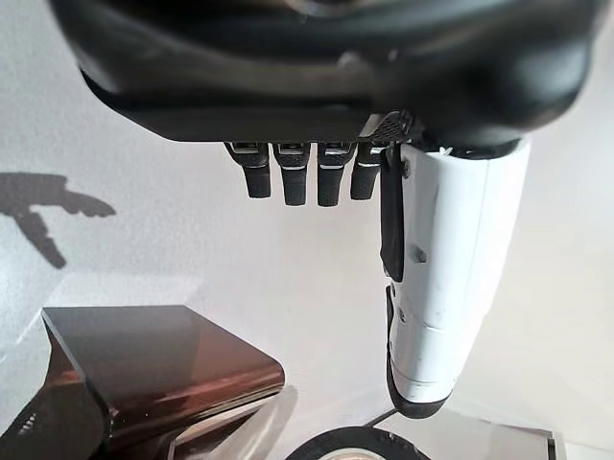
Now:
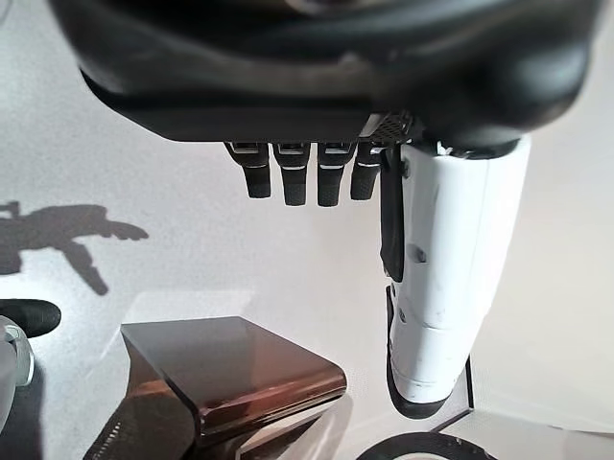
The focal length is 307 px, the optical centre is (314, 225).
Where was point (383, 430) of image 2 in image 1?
[322, 423]
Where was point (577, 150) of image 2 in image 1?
[528, 166]
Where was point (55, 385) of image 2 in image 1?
out of view
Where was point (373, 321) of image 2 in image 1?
[325, 315]
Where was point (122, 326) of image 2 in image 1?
[43, 309]
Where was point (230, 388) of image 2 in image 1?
[155, 384]
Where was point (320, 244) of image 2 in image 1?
[278, 235]
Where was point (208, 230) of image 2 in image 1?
[155, 211]
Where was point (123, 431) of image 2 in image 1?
[38, 423]
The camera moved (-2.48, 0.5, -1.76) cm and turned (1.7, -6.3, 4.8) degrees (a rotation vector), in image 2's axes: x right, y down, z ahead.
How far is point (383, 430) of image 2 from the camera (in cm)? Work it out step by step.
Same point in image 1: (322, 423)
Lens distortion: small
Without the rotation = (322, 423) rotated by (-1.7, 6.3, -4.8) degrees = (374, 436)
Parallax in x = 374 - 383 = -9 px, too small to triangulate
Depth: about 113.7 cm
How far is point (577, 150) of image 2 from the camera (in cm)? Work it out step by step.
Same point in image 1: (528, 166)
Lens distortion: small
Without the rotation = (528, 166) rotated by (-1.7, 6.3, -4.8) degrees = (575, 150)
Parallax in x = 575 - 577 = -2 px, too small to triangulate
Depth: about 123.5 cm
